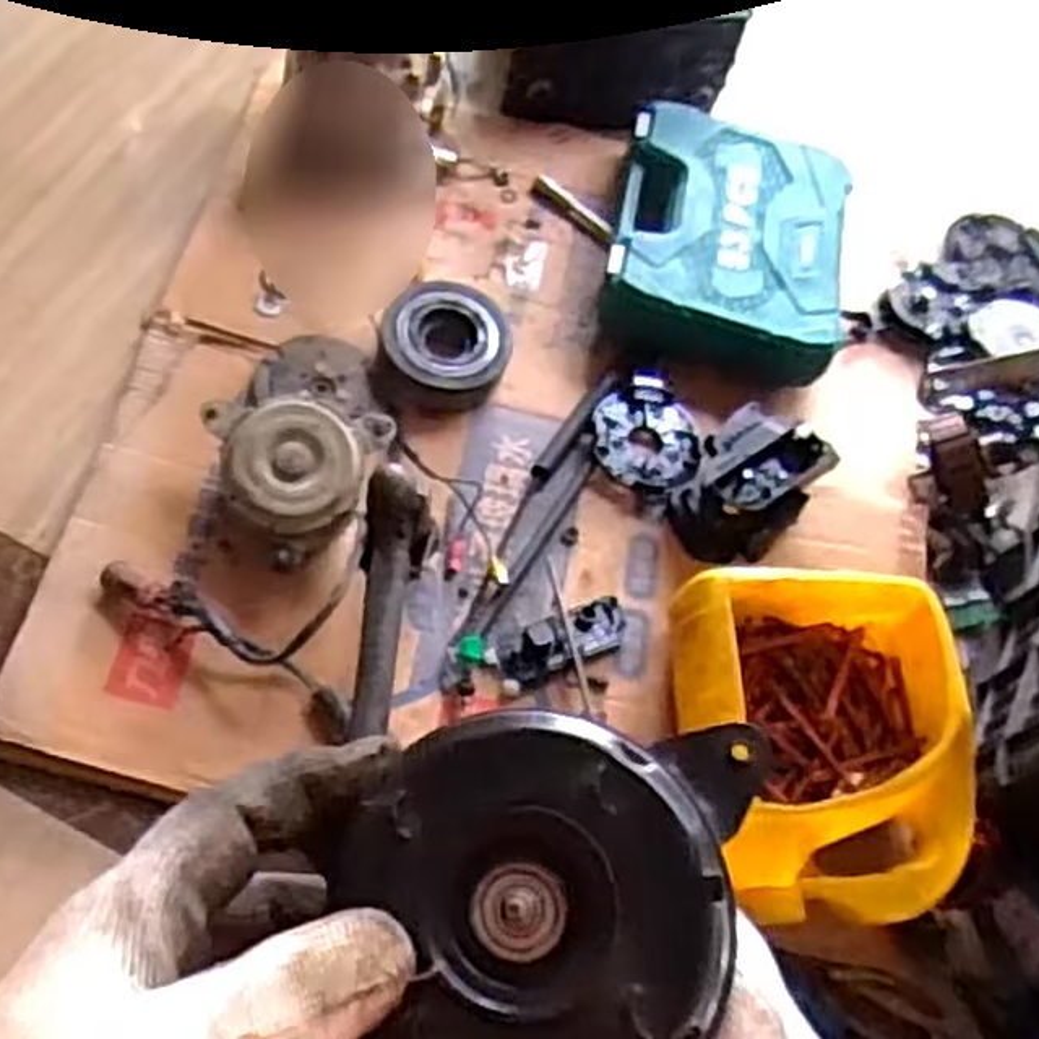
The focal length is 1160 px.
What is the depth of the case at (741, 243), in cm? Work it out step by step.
Edges: (605, 268), (845, 334)
Physical size ≈ 21.3 cm
Apparent size = √((845 − 605)² + (334 − 268)²) = 249 px
Distance from the camera = focal length × physical size / apparent size = 1160 × 21.3 / 249 = 99.2 cm
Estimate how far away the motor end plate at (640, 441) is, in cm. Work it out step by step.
Edges: (646, 369), (646, 496)
Physical size ≈ 10.2 cm
Apparent size = 496 − 369 = 127 px
Distance from the camera = focal length × physical size / apparent size = 1160 × 10.2 / 127 = 93.2 cm
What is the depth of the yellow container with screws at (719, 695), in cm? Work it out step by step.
Edges: (786, 567), (786, 925)
Physical size ≈ 23.4 cm
Apparent size = 925 − 567 = 358 px
Distance from the camera = focal length × physical size / apparent size = 1160 × 23.4 / 358 = 75.8 cm
